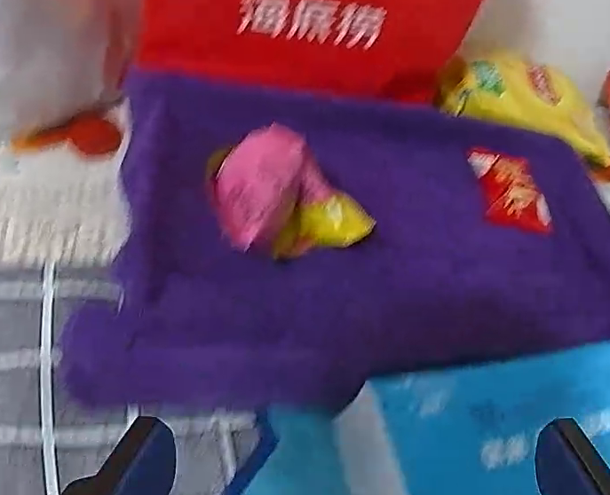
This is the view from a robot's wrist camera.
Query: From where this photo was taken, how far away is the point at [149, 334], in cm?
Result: 22.7
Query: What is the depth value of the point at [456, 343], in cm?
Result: 29.9
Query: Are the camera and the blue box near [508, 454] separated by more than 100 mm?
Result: yes
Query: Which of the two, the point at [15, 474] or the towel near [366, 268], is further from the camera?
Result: towel near [366, 268]
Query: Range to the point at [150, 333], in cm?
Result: 22.8
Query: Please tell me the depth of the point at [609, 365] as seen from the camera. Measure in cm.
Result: 24.4
